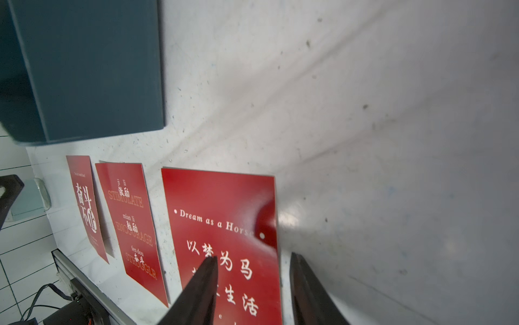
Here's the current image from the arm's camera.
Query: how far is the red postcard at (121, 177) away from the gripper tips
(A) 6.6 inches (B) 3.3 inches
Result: (A)
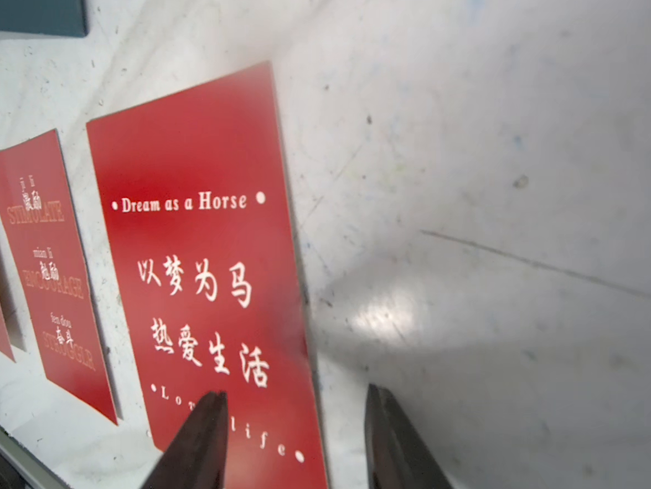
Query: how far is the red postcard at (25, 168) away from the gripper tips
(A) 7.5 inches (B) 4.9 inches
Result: (A)
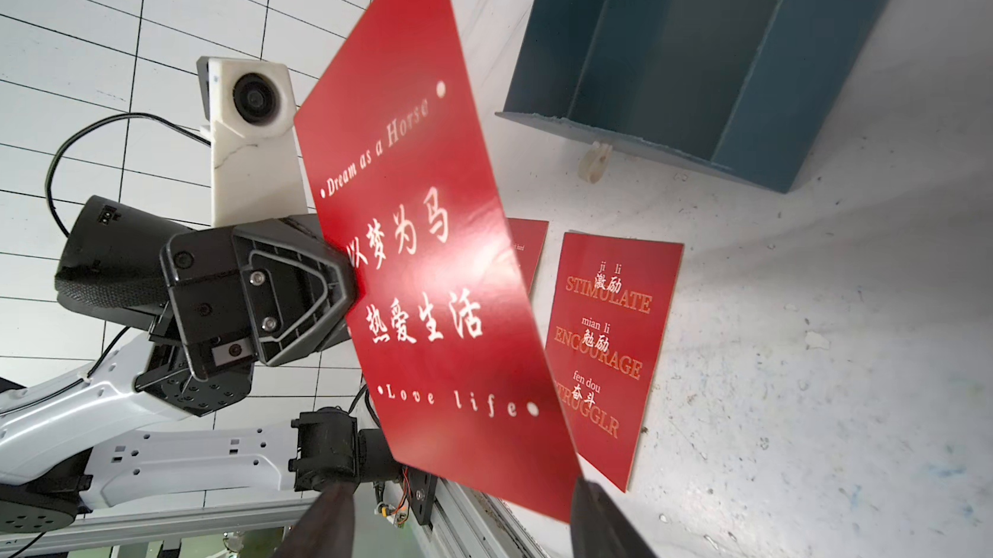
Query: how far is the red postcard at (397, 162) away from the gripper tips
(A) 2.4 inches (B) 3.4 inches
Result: (B)
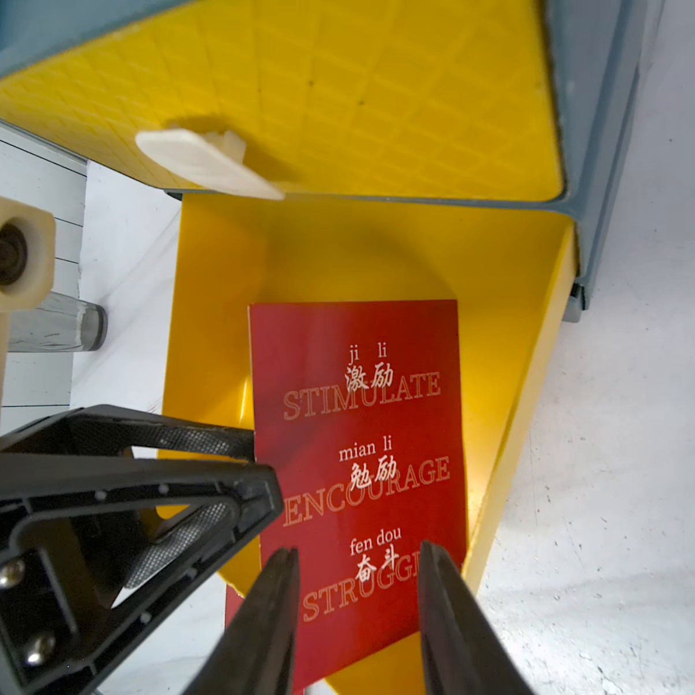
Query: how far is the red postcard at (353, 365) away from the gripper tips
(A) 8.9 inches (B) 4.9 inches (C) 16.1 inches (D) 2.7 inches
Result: (D)
